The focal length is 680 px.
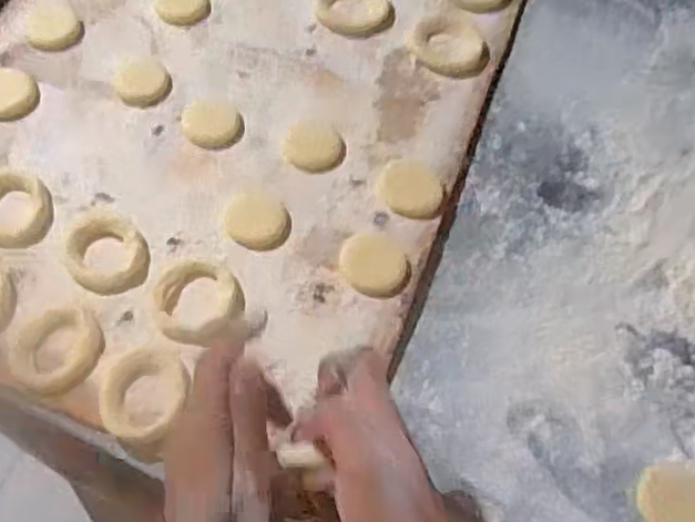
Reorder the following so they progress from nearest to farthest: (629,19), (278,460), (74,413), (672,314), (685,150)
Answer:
(278,460), (74,413), (672,314), (685,150), (629,19)

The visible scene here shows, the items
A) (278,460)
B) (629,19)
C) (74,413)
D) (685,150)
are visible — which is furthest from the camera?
(629,19)

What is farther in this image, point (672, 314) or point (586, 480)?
point (672, 314)

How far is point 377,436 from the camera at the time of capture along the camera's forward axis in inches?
12.93

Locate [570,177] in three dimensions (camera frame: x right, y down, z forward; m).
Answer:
(0.175, -0.067, 0.569)

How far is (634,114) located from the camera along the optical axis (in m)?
0.600

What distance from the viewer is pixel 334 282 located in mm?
493

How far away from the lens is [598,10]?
65.1 centimetres

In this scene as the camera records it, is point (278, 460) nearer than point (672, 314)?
Yes

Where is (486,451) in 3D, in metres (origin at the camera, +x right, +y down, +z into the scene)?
(0.087, 0.121, 0.460)

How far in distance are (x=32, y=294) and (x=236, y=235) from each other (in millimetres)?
152

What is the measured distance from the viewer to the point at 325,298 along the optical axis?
0.488 metres

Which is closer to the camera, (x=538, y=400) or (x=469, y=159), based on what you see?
(x=538, y=400)

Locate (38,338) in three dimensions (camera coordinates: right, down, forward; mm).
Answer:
(-212, 54, 451)

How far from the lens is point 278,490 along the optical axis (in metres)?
0.343

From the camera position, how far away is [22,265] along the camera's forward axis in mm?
471

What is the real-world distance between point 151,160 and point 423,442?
291 mm

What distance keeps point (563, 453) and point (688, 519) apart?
7.8cm

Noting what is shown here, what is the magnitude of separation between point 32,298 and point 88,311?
0.043 m

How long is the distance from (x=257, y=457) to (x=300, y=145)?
27.6 centimetres

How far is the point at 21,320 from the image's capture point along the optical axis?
0.453 meters

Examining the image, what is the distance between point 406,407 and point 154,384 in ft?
0.553

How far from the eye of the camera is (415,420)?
0.464 m
